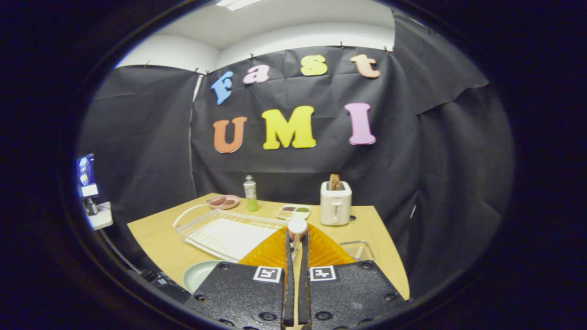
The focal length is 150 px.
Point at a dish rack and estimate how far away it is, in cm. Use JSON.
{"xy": [225, 233], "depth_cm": 47.0}
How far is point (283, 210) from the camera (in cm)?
74.6
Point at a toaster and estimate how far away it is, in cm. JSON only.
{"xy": [335, 198], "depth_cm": 54.5}
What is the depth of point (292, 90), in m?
0.852
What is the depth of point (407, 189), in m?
0.755
